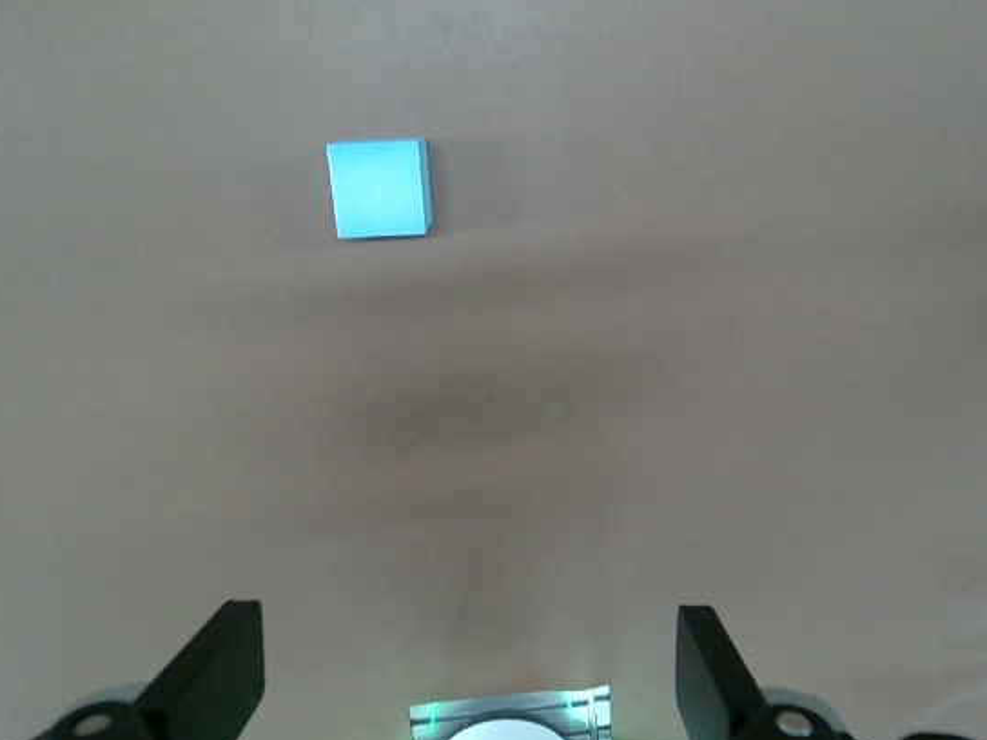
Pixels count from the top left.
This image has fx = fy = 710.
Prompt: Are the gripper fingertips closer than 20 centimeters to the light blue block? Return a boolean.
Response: false

